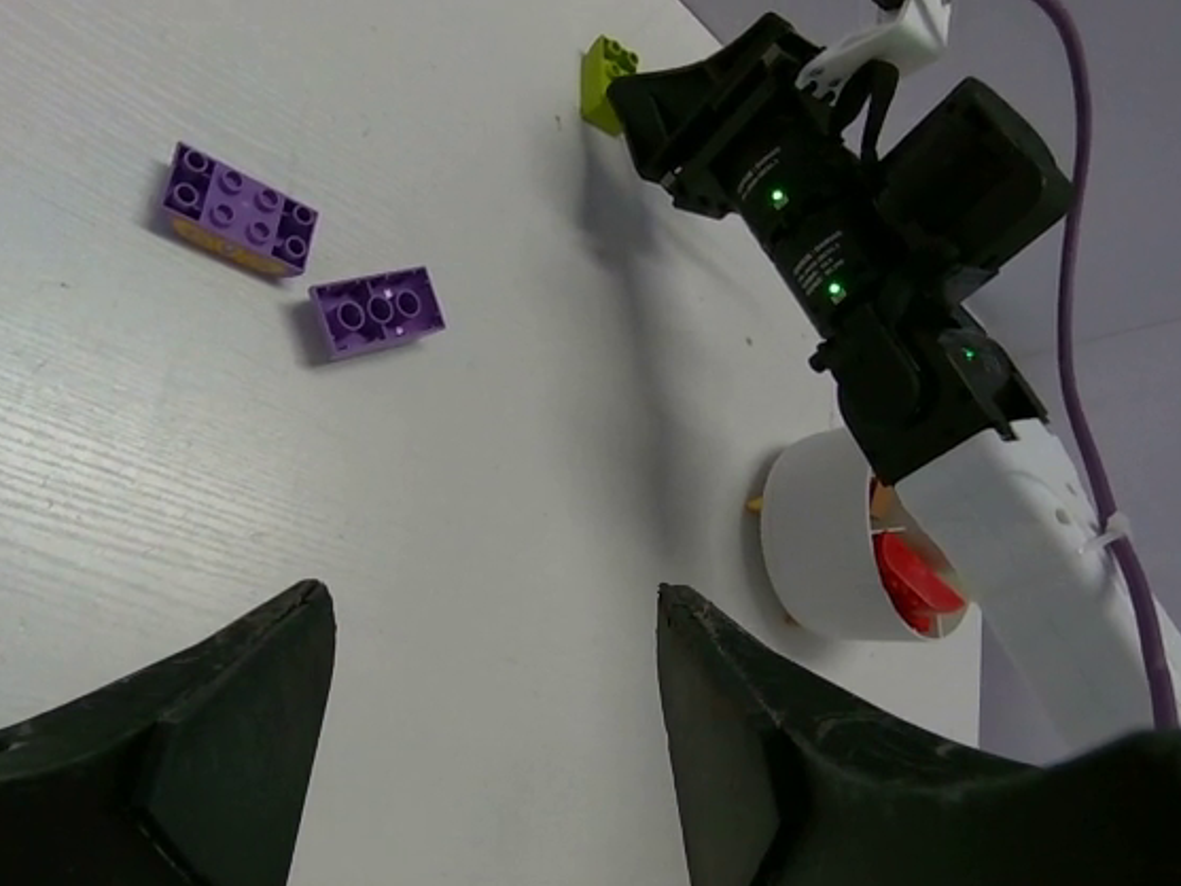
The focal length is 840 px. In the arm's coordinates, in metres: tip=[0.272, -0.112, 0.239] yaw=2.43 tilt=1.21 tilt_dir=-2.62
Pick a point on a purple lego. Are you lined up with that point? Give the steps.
Purple lego: at (221, 208)
Where the gripper would land if lowered straight down: (124, 640)
Error right in the picture ≈ 0.014 m
Error up in the picture ≈ 0.177 m
Picture right, in the arm's axes = (cos(yaw), sin(yaw)) = (cos(2.43), sin(2.43)) = (-0.757, 0.653)
Picture up, in the arm's axes = (-sin(yaw), cos(yaw)) = (-0.653, -0.757)
Move = error right × picture right + error up × picture up = 0.014 × (-0.757, 0.653) + 0.177 × (-0.653, -0.757) = (-0.126, -0.125) m
Goal = tip + move = (0.272, -0.112) + (-0.126, -0.125) = (0.146, -0.237) m
Length of the move = √((-0.126)² + (-0.125)²) = 0.177 m
Lined up (within 0.02 m)? 0.177 ≥ 0.02, so no
